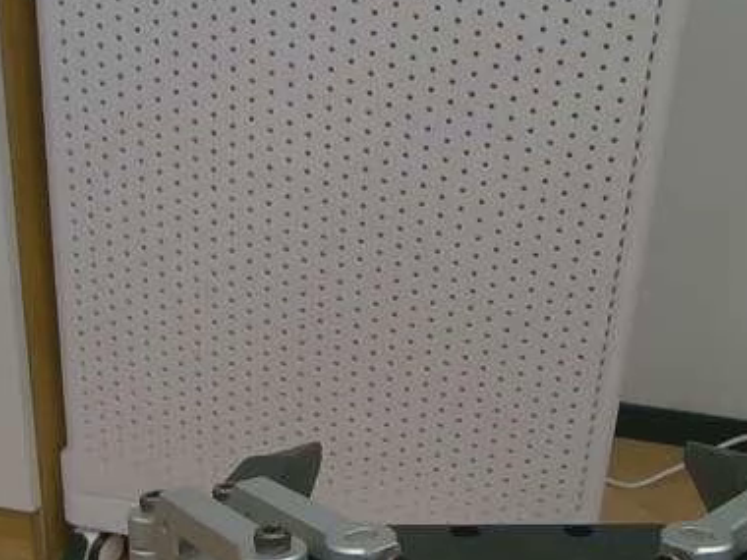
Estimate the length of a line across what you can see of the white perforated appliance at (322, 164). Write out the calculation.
Actual span ~ 53.8 cm
Edges: (50, 164), (655, 164)
Apparent span = 655 - 50 = 605 px
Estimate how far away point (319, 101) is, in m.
0.651
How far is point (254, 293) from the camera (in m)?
0.713
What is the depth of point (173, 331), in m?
0.737
